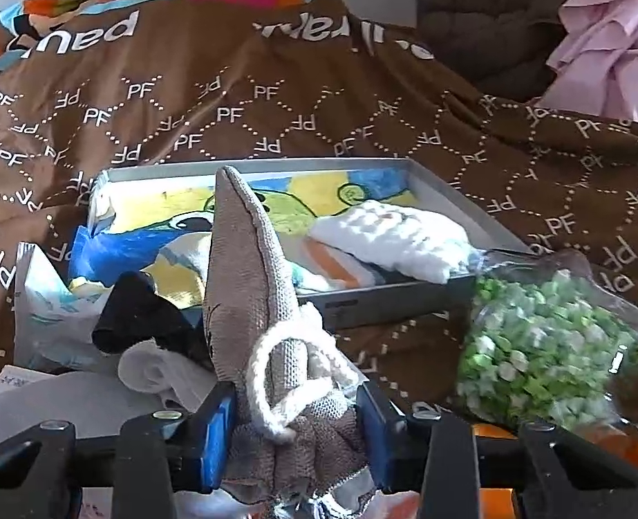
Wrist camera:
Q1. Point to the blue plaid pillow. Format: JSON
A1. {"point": null}

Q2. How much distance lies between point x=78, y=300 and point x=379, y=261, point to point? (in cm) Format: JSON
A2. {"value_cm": 20.0}

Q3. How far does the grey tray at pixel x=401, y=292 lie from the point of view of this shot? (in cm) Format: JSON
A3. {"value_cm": 35.4}

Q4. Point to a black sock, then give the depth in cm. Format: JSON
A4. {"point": [140, 320], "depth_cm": 22.0}

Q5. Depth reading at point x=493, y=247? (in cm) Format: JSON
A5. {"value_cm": 46.0}

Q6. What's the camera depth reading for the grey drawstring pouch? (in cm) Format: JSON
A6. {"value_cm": 15.4}

